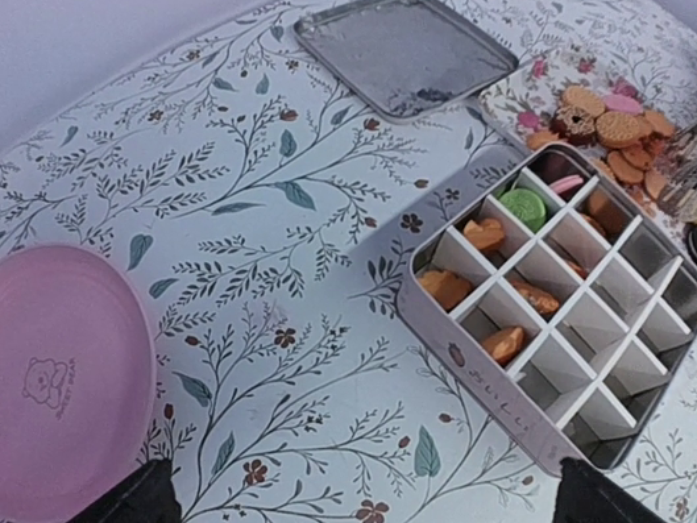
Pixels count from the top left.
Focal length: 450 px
direction to move the shallow metal tray at pixel (409, 53) to reach the pink plate at pixel (50, 368), left or right: left
the depth move for the pink plate at pixel (50, 368) to reach the golden cookie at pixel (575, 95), relative to the camera, is farther
With respect to the shallow metal tray at pixel (409, 53), the golden cookie is positioned to the right in the frame.
Distance to the camera of the pink plate at pixel (50, 368), compared with the shallow metal tray at pixel (409, 53): closer.
Sliding the pink plate at pixel (50, 368) over to the golden cookie would move it in the image in this vertical direction: up.
Vertical direction in the photo, the shallow metal tray at pixel (409, 53) to the pink plate at pixel (50, 368): down.
